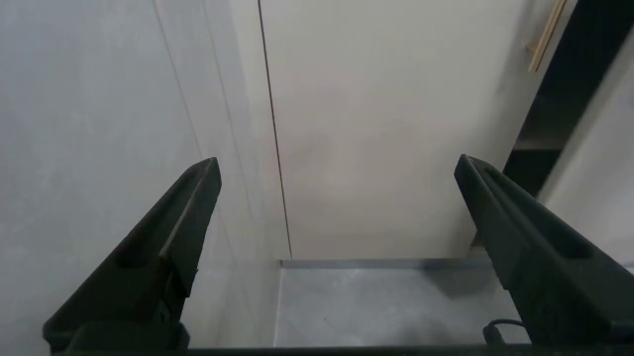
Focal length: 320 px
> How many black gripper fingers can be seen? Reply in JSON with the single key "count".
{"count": 2}
> Distance between the grey floor at x=376, y=307 and the point at x=246, y=307 please
In millimetres, please. Number only.
381
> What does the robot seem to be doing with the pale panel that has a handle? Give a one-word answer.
Opening
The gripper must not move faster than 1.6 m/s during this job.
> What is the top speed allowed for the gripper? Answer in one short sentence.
The gripper may move at up to 1.6 m/s.
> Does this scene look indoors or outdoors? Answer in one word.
Indoors
> Depth order question: does the point at x=357, y=101 come after the grey floor at x=376, y=307 going away from the camera?
No.
> the depth at the point at x=246, y=307 (millimetres)? Number only.
470
